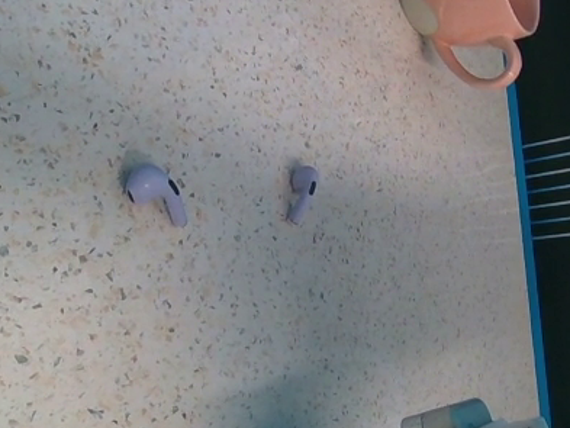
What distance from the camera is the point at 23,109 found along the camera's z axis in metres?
0.189

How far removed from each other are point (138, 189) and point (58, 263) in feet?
0.135

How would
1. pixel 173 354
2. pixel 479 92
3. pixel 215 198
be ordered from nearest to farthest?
1. pixel 173 354
2. pixel 215 198
3. pixel 479 92

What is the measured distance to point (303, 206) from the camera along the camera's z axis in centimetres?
29.3

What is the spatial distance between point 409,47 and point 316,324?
0.252 meters

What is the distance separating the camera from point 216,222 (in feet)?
0.834

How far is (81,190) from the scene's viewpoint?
0.202m

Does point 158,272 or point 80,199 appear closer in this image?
point 80,199

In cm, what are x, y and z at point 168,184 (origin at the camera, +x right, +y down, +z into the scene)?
(-4.5, -1.1, 21.7)

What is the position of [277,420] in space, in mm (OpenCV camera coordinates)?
(-4, 100, 268)

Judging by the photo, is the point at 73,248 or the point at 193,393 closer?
the point at 73,248

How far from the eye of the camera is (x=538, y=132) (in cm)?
68.9

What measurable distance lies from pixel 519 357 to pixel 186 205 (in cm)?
45.1

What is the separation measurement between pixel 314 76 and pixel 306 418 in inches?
7.55

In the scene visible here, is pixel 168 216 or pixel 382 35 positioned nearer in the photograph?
pixel 168 216

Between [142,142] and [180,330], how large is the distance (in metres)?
0.078

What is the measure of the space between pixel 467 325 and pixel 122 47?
36.1 cm

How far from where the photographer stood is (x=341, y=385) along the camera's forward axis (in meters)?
0.314

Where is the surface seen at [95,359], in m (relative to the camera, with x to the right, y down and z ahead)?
(-0.068, 0.052, 0.195)

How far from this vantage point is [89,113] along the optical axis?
0.210 m

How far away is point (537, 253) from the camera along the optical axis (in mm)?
679

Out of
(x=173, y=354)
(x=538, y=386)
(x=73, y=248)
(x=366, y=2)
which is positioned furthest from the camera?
(x=538, y=386)

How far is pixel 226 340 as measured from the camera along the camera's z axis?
0.248 meters
